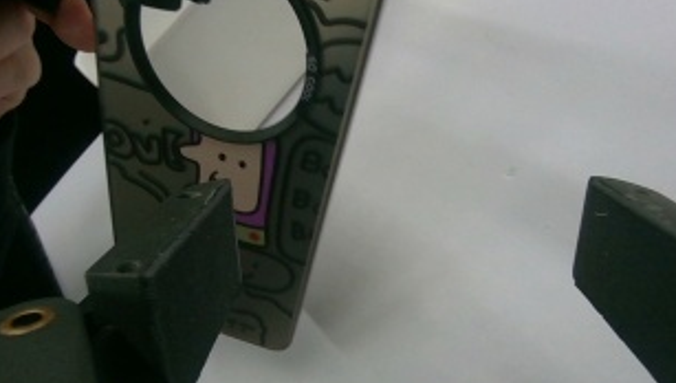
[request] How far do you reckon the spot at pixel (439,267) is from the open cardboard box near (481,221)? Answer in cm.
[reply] Not in this picture.
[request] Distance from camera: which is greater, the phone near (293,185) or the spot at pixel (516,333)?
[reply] The spot at pixel (516,333).
